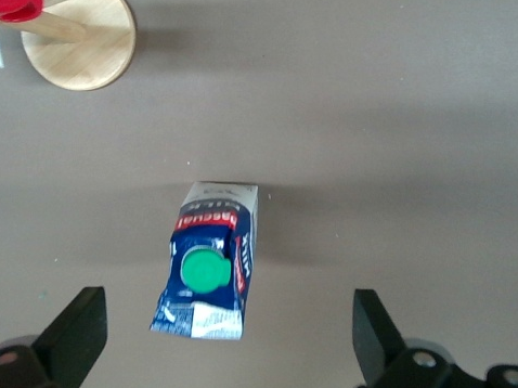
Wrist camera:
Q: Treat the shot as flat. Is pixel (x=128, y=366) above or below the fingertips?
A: below
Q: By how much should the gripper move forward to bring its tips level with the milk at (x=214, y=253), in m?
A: 0.141
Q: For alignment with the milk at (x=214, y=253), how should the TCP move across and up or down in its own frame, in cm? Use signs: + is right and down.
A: (-2.1, 2.2)
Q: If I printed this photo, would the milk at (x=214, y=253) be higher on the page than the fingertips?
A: yes
